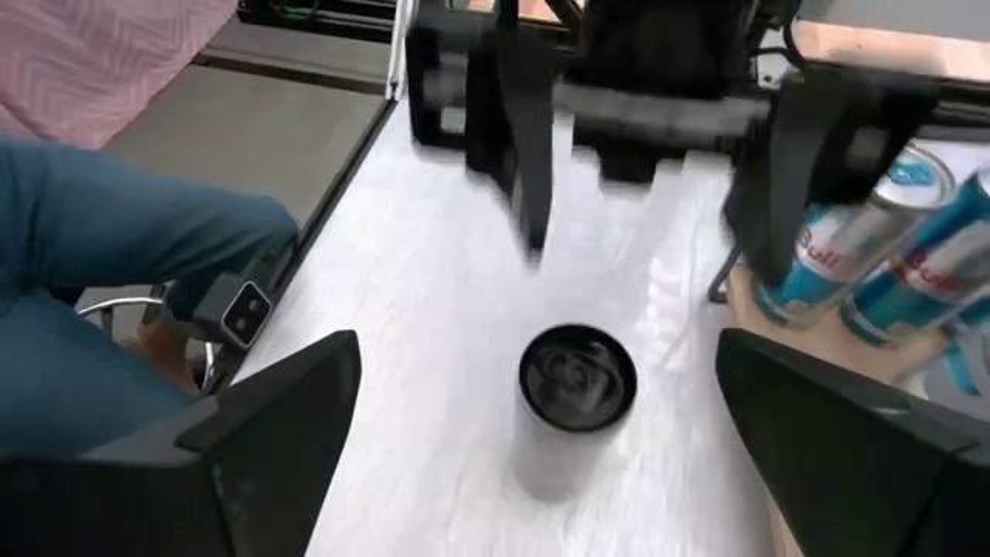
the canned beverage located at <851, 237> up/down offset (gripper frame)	22 millimeters down.
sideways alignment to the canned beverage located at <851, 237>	196 millimeters to the right.
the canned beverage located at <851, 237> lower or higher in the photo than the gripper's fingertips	Higher.
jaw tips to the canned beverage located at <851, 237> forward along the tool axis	180 millimeters.
